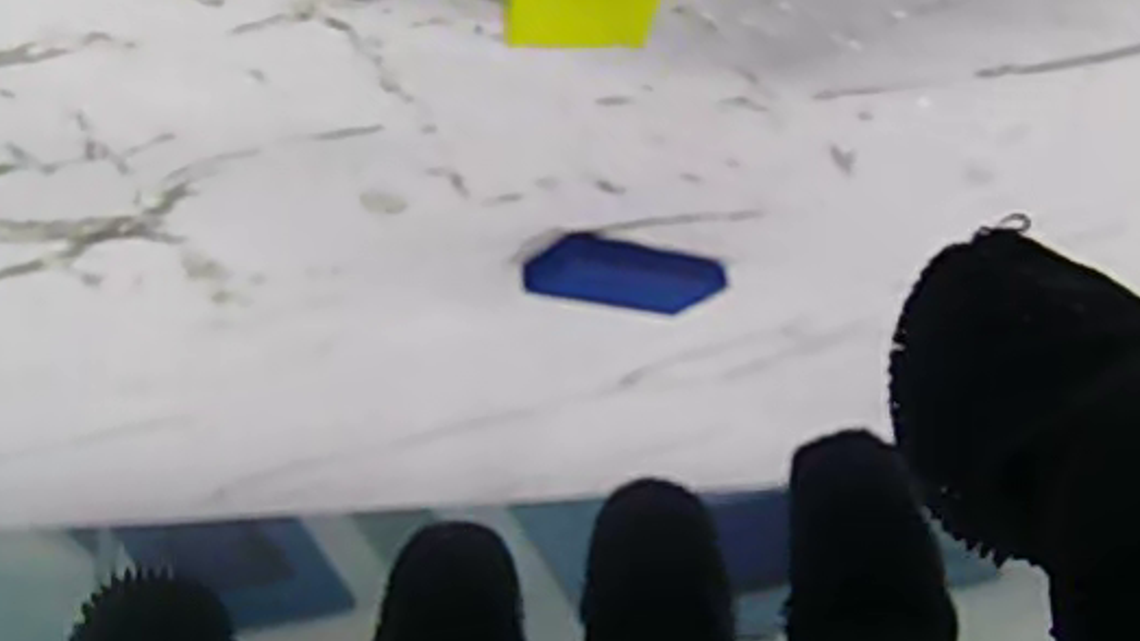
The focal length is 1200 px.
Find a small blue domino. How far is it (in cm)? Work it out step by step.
Location: (589, 269)
Edges: (530, 259), (722, 289)
Span in pixels = √((722 - 530)² + (289 - 259)²) = 194 px
Real span ≈ 4.2 cm
Depth = focal length × real span / span in pixels = 1200 × 4.2 / 194 = 26.0 cm
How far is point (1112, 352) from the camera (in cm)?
7.7
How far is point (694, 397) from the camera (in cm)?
35.1
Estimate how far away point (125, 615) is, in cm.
12.5
